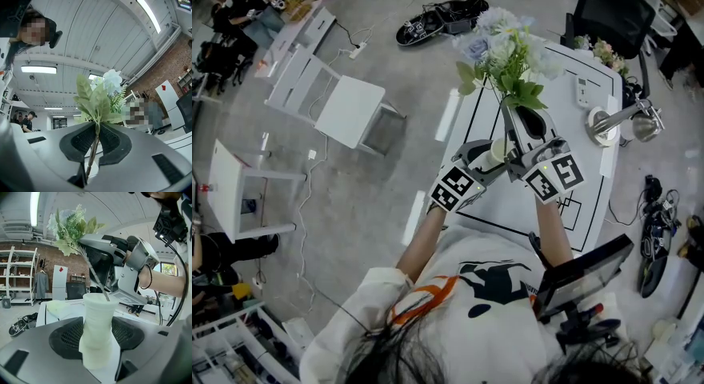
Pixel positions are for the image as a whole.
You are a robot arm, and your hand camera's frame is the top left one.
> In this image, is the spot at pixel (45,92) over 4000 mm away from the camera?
no
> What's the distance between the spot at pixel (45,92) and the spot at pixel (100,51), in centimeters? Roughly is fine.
308 cm
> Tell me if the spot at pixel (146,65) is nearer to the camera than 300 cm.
yes
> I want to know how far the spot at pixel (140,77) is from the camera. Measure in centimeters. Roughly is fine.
223 cm
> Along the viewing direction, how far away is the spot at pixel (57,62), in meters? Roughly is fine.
1.39 m
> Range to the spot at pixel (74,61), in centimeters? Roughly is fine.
144 cm
